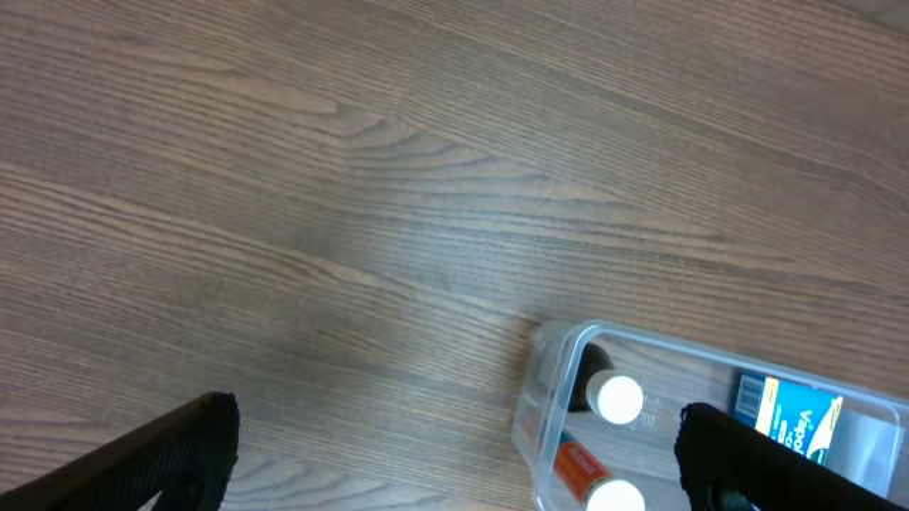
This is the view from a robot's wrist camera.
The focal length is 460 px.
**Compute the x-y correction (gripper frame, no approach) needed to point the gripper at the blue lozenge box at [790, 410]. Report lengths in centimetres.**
right: 29 centimetres, then down: 22 centimetres

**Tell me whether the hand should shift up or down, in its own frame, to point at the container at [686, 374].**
down

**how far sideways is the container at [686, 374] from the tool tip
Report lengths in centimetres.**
right: 21 centimetres

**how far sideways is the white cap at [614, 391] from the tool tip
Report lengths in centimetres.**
right: 10 centimetres

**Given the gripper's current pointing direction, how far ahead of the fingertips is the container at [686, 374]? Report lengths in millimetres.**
258 millimetres

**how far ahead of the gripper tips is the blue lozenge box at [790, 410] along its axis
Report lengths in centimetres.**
22 centimetres

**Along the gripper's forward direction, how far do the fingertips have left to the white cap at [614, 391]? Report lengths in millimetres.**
146 millimetres

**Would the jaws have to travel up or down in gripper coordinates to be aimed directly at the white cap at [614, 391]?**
down

